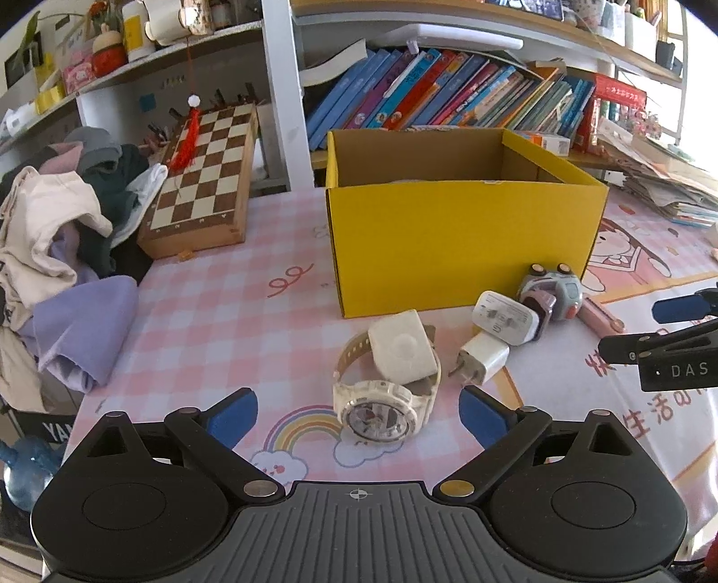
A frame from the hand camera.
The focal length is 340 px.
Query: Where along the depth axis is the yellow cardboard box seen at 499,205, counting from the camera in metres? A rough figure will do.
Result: The yellow cardboard box seen at 499,205 sits about 0.22 m away.
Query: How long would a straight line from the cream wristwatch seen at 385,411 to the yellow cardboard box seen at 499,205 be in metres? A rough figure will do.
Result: My estimate is 0.17 m.
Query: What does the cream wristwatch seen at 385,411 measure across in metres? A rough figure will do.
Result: roughly 0.06 m
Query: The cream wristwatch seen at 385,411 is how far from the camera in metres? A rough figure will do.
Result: Depth: 0.18 m.
